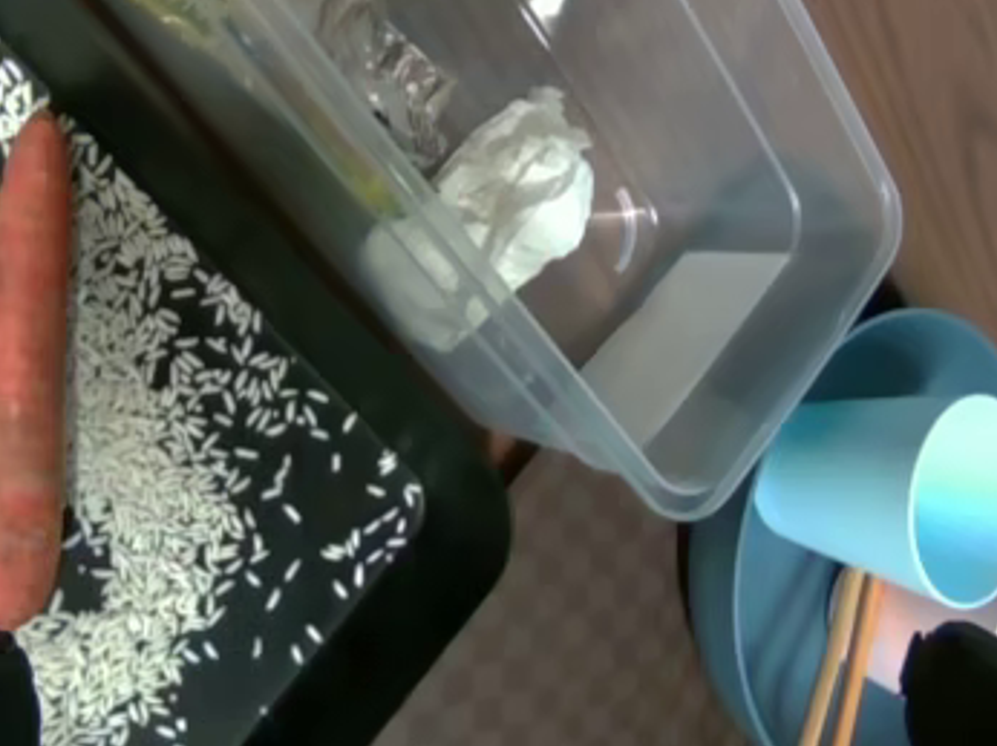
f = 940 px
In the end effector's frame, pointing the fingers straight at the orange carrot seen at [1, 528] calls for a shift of 111 mm to the left and 67 mm down.
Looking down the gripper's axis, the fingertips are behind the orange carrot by 111 mm.
